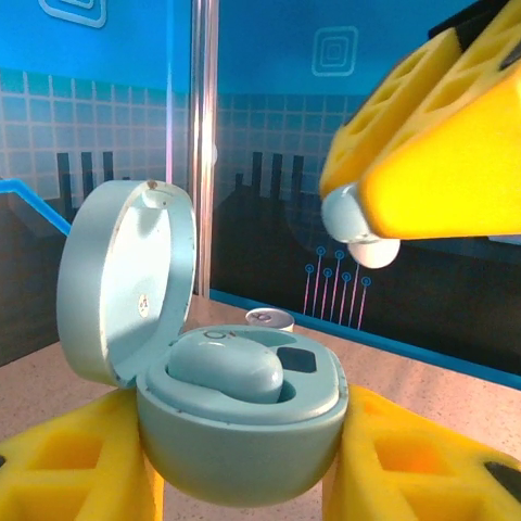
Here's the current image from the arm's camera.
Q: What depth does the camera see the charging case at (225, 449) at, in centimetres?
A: From the lens, the charging case at (225, 449) is about 6.2 cm away.
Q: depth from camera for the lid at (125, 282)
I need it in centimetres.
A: The lid at (125, 282) is at a depth of 8.3 cm.
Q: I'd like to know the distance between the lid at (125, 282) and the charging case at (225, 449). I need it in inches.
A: Measured point to point, the lid at (125, 282) and the charging case at (225, 449) are 1.5 in apart.
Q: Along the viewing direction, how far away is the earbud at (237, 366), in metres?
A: Along the camera's viewing axis, the earbud at (237, 366) is 0.070 m out.
